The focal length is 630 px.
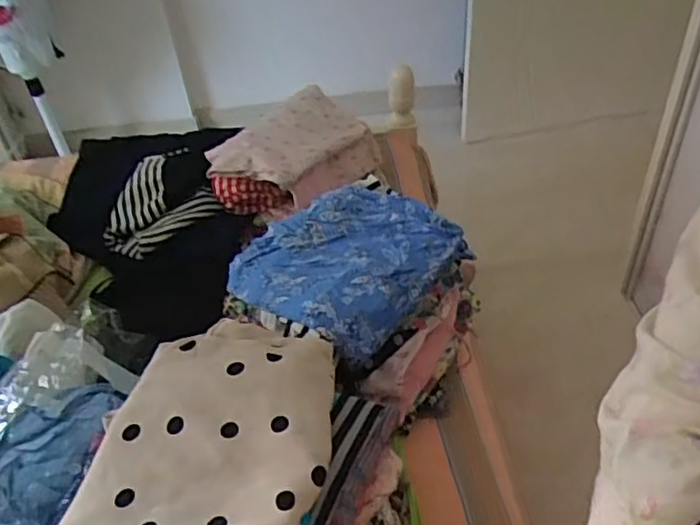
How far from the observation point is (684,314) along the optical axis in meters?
0.346

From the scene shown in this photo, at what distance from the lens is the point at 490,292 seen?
154.9cm

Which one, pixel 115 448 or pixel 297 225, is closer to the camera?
pixel 115 448

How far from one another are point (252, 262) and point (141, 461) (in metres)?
0.311

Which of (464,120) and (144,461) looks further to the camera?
(464,120)

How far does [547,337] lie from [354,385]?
37.67 inches

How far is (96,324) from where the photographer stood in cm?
79.7

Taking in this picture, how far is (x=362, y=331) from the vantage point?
2.409 feet

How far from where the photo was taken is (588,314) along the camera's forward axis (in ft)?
5.371

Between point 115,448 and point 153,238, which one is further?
point 153,238

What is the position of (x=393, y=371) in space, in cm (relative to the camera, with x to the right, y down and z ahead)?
(5.4, 13.7, 78.3)

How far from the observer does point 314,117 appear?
1.114m

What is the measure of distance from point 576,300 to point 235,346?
48.38 inches

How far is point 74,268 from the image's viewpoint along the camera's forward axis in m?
1.026

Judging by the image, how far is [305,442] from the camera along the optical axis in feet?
1.834

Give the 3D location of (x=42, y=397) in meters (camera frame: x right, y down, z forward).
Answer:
(-0.345, 0.151, 0.703)

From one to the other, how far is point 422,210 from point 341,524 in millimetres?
410

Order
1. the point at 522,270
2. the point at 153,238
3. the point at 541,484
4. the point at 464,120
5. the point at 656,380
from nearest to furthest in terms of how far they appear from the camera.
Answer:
the point at 656,380, the point at 153,238, the point at 541,484, the point at 522,270, the point at 464,120

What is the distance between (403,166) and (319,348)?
865 mm

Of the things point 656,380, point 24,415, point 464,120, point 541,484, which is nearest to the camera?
point 656,380

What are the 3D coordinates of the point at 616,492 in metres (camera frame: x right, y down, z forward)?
(0.146, 0.126, 0.344)

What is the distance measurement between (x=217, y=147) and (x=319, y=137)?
177 millimetres

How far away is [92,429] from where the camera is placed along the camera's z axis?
706 millimetres
